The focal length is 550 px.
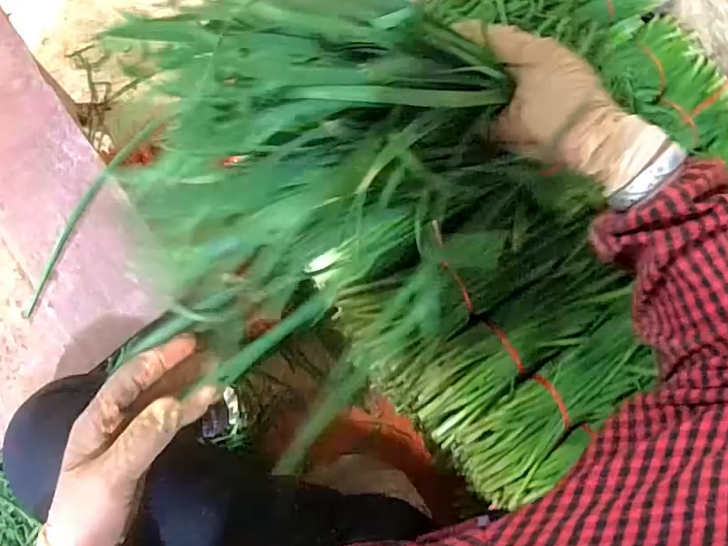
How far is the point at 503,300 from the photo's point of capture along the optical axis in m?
0.578

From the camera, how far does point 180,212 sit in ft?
1.031

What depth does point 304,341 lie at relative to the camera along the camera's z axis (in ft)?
2.601

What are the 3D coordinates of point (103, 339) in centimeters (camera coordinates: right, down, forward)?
(-23.7, 5.6, 45.5)

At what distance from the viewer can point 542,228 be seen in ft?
1.828

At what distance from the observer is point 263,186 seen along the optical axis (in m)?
0.306

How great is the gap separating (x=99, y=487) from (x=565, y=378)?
0.476 m

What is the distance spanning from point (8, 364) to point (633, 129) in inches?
21.44

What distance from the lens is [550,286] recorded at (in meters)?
0.575

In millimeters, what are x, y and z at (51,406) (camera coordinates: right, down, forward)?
(-232, 94, 351)

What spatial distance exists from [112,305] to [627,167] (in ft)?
1.401

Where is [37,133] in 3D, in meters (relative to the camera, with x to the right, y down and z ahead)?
(-0.319, -0.151, 0.464)

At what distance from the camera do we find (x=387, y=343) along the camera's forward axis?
22.43 inches

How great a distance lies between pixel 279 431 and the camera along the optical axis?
2.552 ft

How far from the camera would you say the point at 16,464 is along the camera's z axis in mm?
334

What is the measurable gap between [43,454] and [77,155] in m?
0.282
